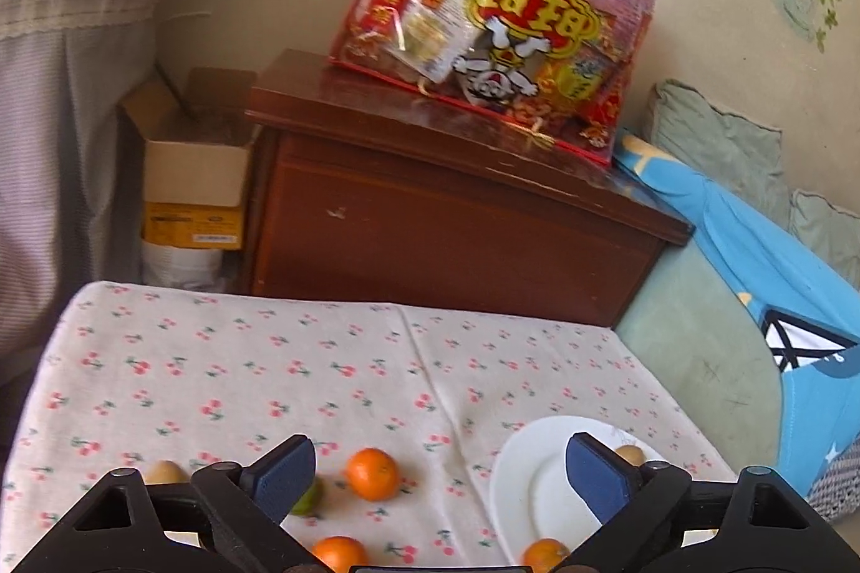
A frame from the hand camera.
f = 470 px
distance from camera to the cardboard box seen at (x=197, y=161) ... 439 millimetres
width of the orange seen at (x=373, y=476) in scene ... 30 millimetres
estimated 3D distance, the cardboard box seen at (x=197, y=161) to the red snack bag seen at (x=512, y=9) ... 386 millimetres
